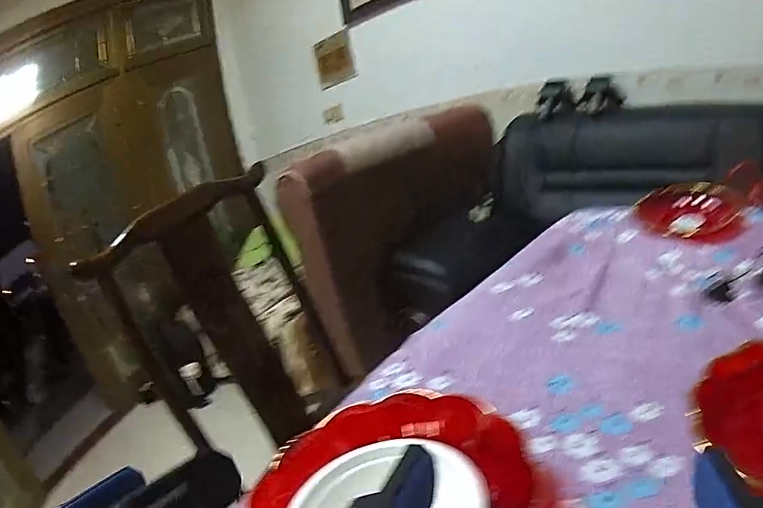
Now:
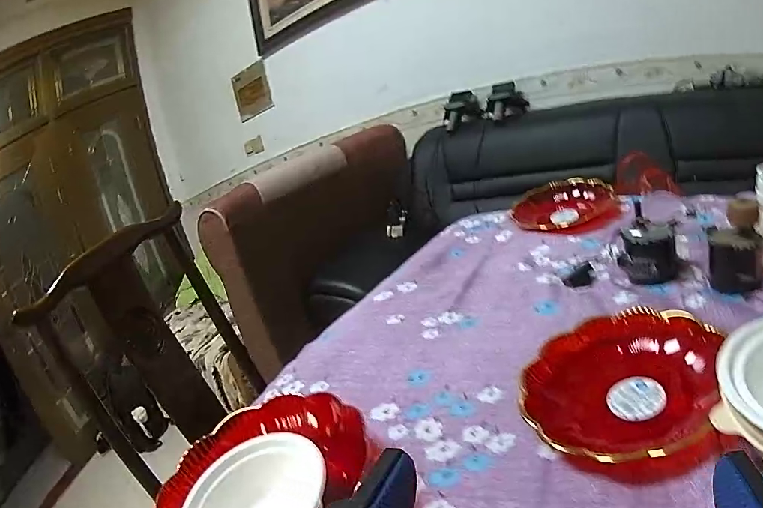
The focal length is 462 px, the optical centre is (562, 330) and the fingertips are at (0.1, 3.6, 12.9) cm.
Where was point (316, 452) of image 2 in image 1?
[466, 466]
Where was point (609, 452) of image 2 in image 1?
out of view
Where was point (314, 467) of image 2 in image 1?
[467, 482]
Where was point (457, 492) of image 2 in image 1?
out of view
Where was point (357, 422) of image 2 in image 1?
[510, 434]
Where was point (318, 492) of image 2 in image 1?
out of view
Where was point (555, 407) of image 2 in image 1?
[725, 433]
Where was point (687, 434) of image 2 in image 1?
out of view
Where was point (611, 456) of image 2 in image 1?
out of view
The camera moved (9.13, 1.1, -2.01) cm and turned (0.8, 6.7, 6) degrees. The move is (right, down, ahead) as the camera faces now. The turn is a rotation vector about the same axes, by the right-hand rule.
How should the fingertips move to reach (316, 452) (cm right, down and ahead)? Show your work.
Match in image 1: (466, 466)
Lens distortion: too large to triangulate
Depth: about 27.5 cm
Right of the camera: about -16.8 cm
Down from the camera: about 8.4 cm
From the fingertips = (right, down, depth) - fingertips = (-16.8, 8.4, 27.5) - (0.1, 3.6, 12.9) = (-16.9, 4.8, 14.6) cm
Is that point where the fingertips would close? no
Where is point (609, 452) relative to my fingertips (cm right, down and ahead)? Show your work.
Match in image 1: out of view, so can't triangulate
Depth: about 28.8 cm
Right of the camera: about 3.0 cm
Down from the camera: about 7.8 cm
From the fingertips = (right, down, depth) - fingertips = (3.0, 7.8, 28.8) - (0.1, 3.6, 12.9) = (2.9, 4.2, 15.9) cm
Is that point where the fingertips would close? no
